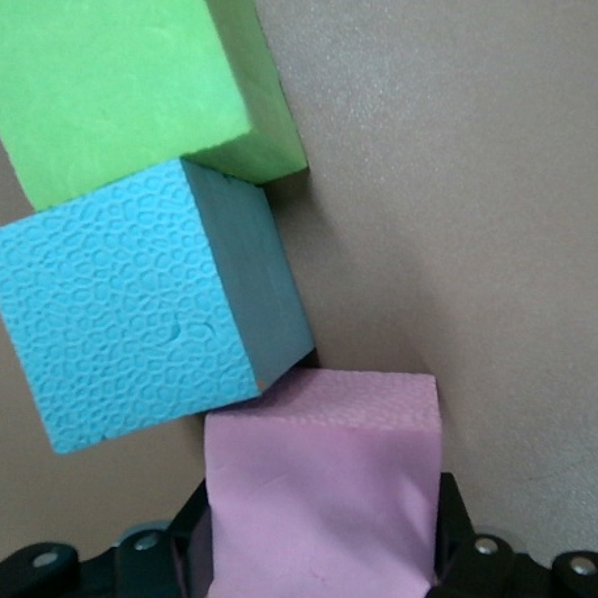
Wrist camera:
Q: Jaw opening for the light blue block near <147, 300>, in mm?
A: roughly 79 mm
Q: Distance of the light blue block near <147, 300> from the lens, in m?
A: roughly 0.121 m
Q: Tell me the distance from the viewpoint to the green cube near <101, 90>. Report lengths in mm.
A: roughly 117 mm
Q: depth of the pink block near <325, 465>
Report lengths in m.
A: roughly 0.123 m
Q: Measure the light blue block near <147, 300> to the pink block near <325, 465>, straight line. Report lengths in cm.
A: roughly 5.8 cm
